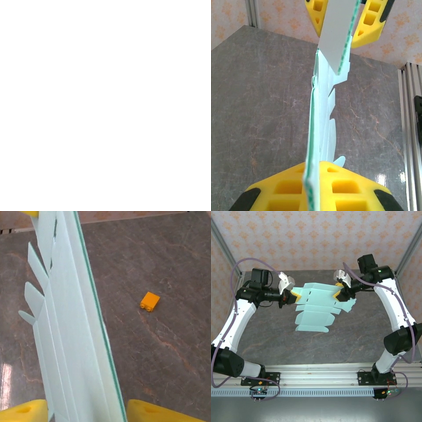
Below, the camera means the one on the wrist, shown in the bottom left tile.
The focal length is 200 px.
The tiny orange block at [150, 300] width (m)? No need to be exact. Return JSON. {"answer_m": 0.03}
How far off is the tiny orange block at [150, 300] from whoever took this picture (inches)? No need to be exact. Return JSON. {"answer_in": 19}
